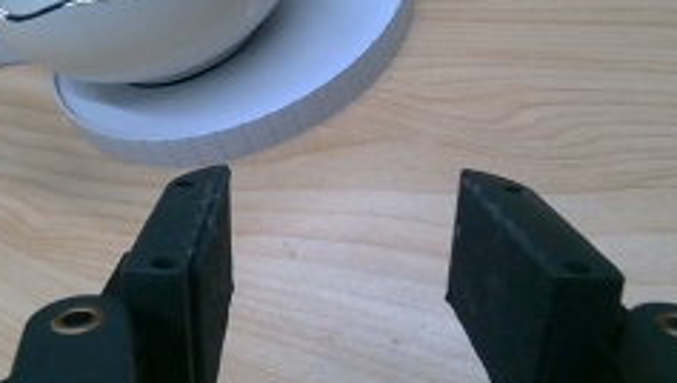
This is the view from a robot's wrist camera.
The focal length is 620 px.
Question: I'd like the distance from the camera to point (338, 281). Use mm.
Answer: 191 millimetres

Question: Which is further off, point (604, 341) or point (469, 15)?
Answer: point (469, 15)

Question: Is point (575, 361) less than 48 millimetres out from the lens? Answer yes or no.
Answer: no

